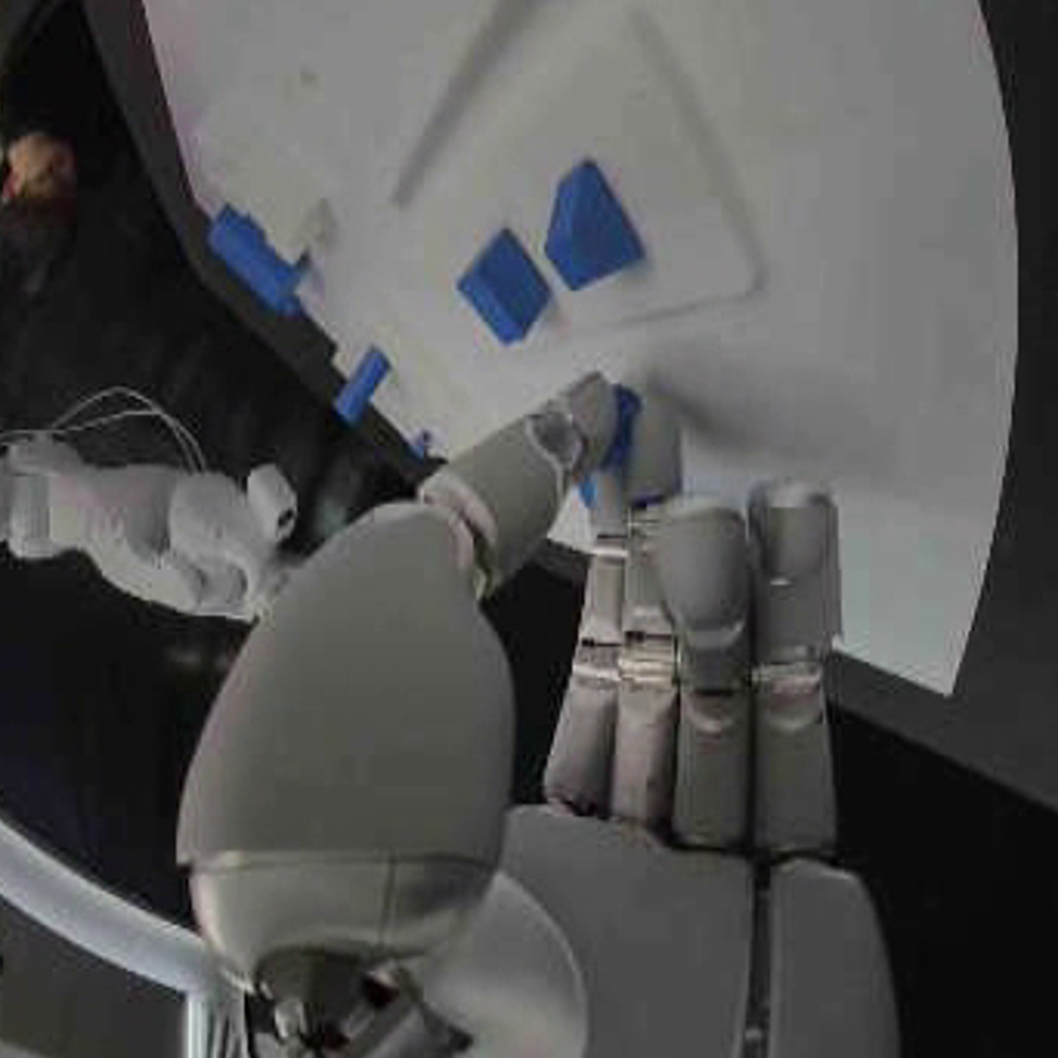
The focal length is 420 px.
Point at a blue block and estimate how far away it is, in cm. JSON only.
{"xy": [592, 236], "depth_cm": 7.3}
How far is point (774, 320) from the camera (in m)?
0.081
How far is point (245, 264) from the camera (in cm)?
18.5
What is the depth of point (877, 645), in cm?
14.0
